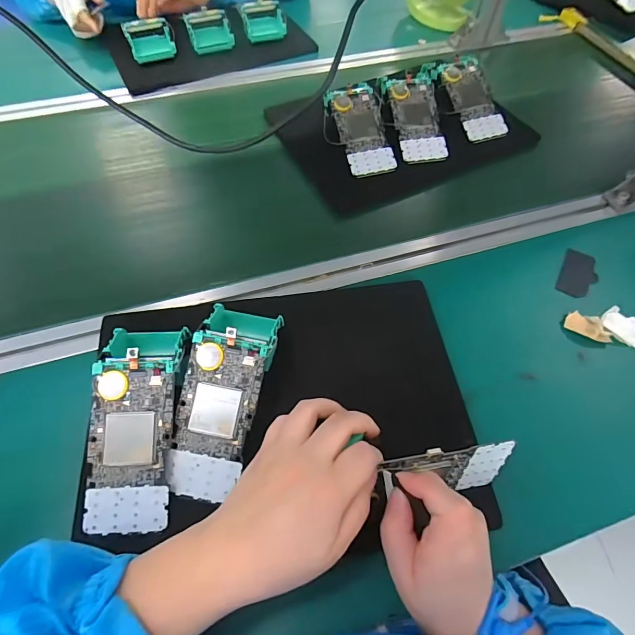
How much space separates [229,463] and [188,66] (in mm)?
674

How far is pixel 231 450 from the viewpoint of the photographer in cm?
33.1

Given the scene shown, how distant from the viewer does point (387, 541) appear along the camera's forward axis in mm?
262

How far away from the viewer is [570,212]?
52.2cm

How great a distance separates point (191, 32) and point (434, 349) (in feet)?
2.167

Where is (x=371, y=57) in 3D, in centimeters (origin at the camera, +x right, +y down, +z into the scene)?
(10.0, -48.0, 72.1)

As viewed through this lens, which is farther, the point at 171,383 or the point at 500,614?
the point at 171,383

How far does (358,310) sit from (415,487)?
212mm

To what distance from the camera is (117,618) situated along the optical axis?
21.4cm

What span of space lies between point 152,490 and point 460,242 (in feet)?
1.414

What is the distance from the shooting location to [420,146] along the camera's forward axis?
0.552 meters

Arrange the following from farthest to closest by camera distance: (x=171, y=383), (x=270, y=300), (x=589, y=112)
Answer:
(x=589, y=112) → (x=270, y=300) → (x=171, y=383)

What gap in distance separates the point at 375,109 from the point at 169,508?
1.804 feet

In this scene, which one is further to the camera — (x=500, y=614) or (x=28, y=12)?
(x=28, y=12)

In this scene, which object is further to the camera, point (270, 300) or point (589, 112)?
point (589, 112)

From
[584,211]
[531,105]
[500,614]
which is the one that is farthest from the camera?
[531,105]

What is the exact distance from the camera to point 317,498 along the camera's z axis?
0.242m

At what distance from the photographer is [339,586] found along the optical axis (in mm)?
316

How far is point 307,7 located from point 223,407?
0.863 meters

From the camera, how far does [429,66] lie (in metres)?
0.608

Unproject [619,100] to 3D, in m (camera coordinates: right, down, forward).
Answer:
(0.529, -0.381, 0.686)

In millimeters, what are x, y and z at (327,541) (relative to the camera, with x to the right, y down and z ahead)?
(6, 136, 237)

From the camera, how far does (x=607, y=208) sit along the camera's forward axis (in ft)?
1.683
